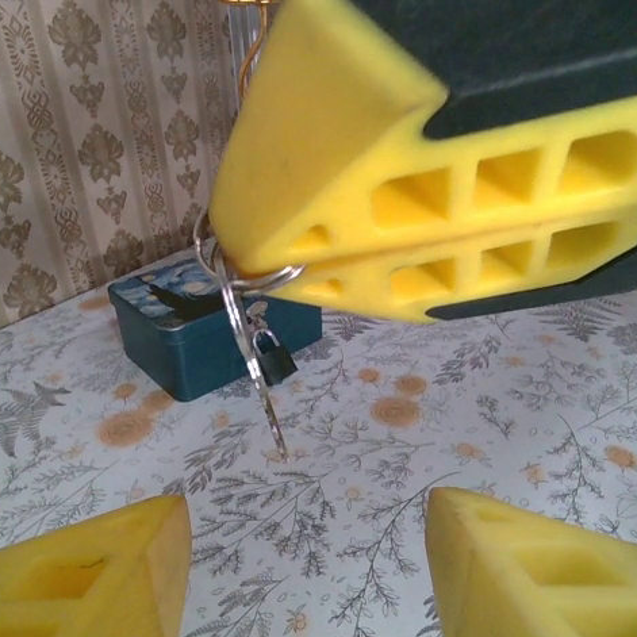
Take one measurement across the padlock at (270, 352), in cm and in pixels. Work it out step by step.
Real size ~ 5.1 cm
Endpoints: (258, 328), (284, 379)
Size in pixels = sqrt((284 - 258)**2 + (379 - 328)**2) = 57 px
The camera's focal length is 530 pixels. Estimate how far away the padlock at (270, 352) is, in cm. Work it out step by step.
Depth = focal length * real size / size in pixels = 530 * 5.1 / 57 = 47.4 cm
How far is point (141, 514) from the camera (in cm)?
8.2
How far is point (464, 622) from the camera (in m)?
0.075
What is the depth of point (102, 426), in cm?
43.2
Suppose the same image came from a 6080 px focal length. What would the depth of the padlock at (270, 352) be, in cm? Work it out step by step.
Depth = focal length * real size / size in pixels = 6080 * 5.1 / 57 = 544.0 cm
